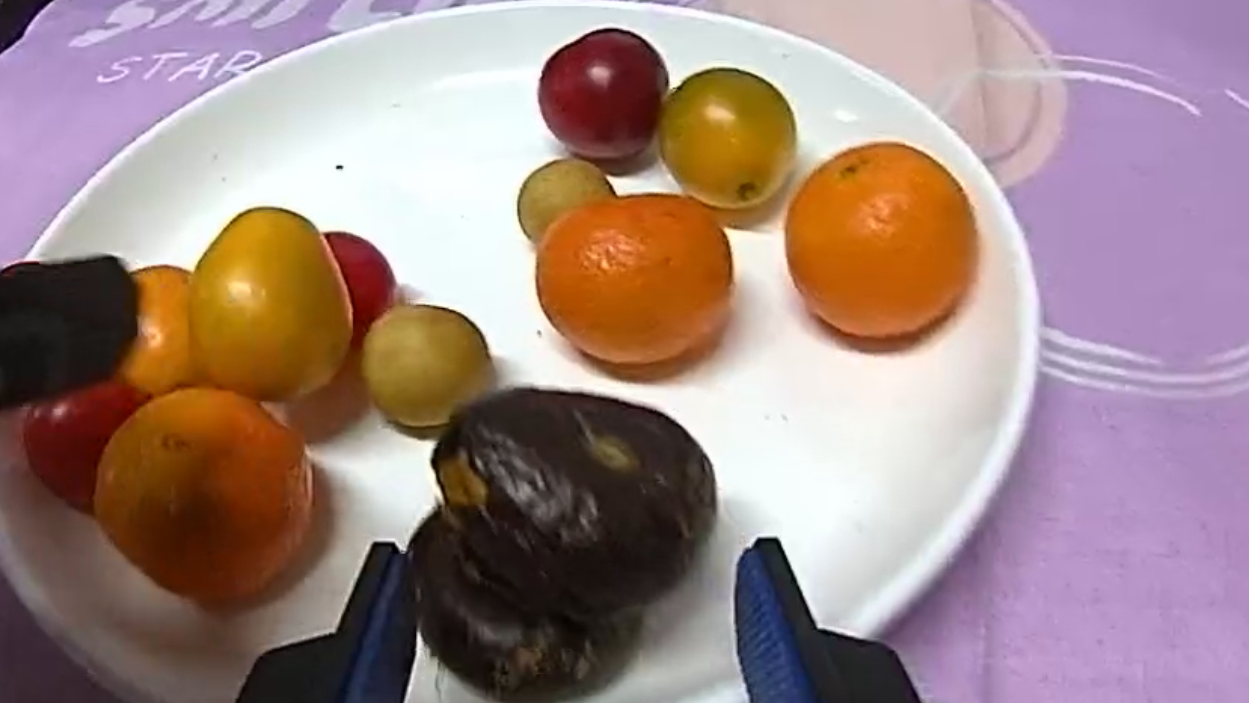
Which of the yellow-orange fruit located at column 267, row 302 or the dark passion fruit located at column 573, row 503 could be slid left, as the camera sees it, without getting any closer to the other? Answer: the yellow-orange fruit
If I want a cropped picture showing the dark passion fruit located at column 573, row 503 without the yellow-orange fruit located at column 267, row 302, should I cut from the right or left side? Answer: left
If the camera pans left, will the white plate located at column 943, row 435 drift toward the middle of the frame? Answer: no
